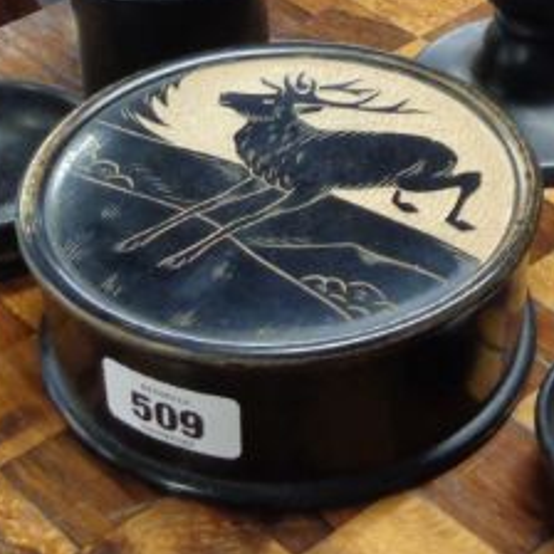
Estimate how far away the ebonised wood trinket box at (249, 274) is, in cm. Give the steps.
Edge pixels: (19, 225), (537, 225)
True span ~ 13.7 cm
Span in pixels = 537 - 19 = 518 px
Focal length ~ 1370 px
Distance = focal length * true span / span in pixels = 1370 * 13.7 / 518 = 36.2 cm
